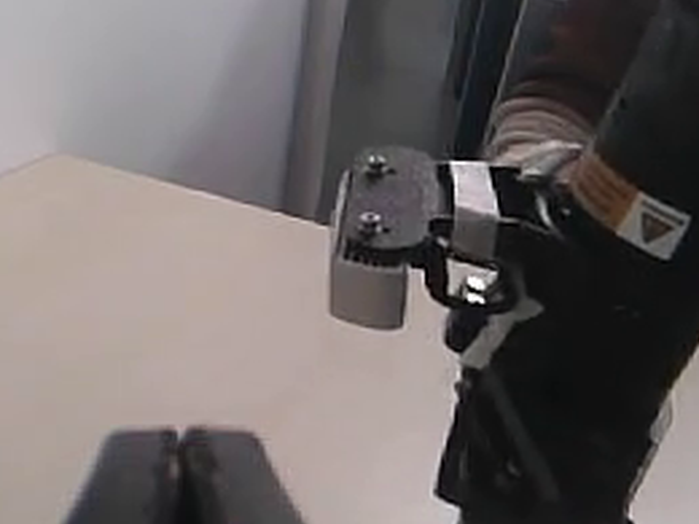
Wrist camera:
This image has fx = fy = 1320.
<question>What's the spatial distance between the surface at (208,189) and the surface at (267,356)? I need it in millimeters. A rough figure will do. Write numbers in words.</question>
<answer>five hundred seventy-three millimetres</answer>
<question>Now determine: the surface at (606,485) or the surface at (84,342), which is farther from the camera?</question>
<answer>the surface at (84,342)</answer>
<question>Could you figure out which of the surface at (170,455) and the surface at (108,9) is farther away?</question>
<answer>the surface at (108,9)</answer>
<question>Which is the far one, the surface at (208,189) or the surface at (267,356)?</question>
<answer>the surface at (208,189)</answer>
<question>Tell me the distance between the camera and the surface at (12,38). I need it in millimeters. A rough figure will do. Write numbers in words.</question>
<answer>nine hundred thirty millimetres</answer>
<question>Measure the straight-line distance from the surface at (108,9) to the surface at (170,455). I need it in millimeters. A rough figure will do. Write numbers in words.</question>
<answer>nine hundred eighty-seven millimetres</answer>
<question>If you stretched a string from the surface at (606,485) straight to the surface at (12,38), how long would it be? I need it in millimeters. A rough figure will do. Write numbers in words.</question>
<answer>six hundred forty-one millimetres</answer>
